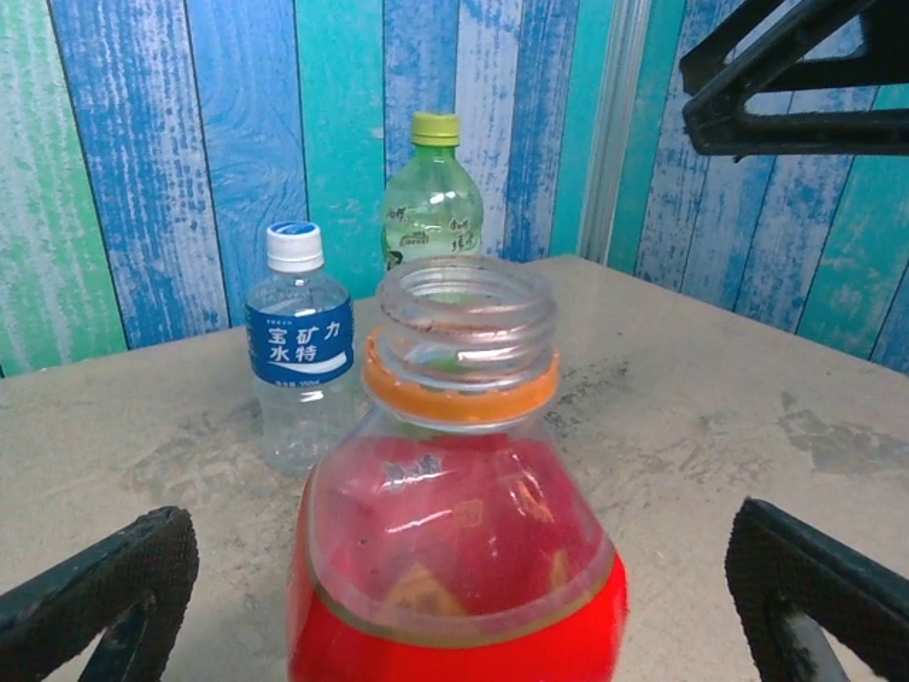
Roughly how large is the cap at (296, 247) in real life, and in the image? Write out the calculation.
True size ≈ 3.0 cm
Edges: (266, 247), (321, 247)
Size in the image = 321 - 266 = 55 px
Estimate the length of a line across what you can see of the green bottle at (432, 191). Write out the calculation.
True size ≈ 5.9 cm
Edges: (387, 190), (479, 193)
Size in the image = √((479 - 387)² + (193 - 190)²) = 92 px
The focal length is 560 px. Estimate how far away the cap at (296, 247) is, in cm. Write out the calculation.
Distance from the camera = focal length · true size / size in the image = 560 · 3.0 / 55 = 30.5 cm
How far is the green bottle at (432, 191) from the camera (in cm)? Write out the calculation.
Distance from the camera = focal length · true size / size in the image = 560 · 5.9 / 92 = 35.9 cm
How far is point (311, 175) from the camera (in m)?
0.572
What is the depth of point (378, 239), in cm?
64.9
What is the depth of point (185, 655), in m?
0.256
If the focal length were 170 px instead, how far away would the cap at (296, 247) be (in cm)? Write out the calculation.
Distance from the camera = focal length · true size / size in the image = 170 · 3.0 / 55 = 9.3 cm
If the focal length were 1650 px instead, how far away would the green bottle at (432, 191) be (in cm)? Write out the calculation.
Distance from the camera = focal length · true size / size in the image = 1650 · 5.9 / 92 = 105.8 cm
